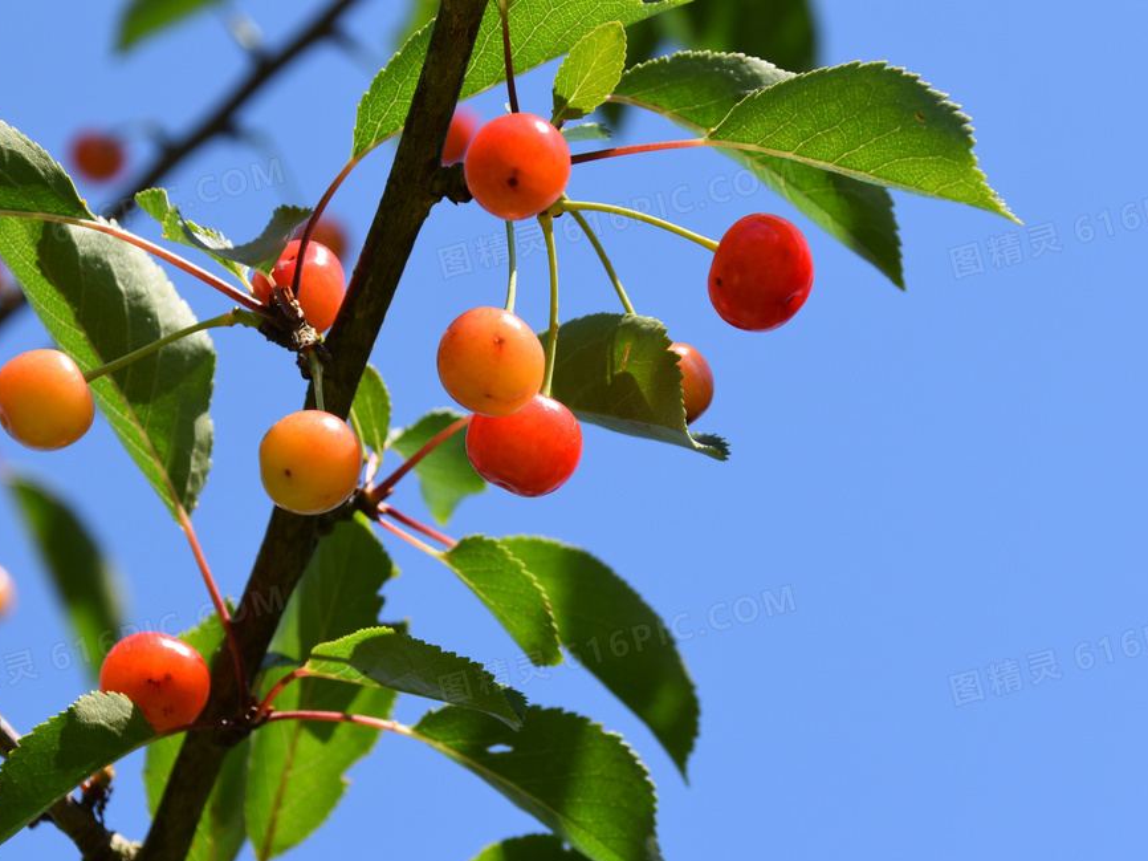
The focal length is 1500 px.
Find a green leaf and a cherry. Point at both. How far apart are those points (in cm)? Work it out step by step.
Green leaf: at (864, 132), depth ≈ 18.1 cm
Cherry: at (760, 272), depth ≈ 19.3 cm
Gap in the image plane ≈ 1.9 cm
Depth gap = 19.3 - 18.1 = 1.2 cm
Total distance = √(gap in the image plane² + depth gap²) = √(1.9² + 1.2²) = 2.2 cm
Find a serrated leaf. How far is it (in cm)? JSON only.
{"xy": [110, 327], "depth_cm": 20.6}
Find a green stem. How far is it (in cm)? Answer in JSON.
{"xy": [553, 304], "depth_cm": 18.5}
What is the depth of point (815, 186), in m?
0.21
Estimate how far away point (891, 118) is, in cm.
18.0
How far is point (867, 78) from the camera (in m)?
0.18
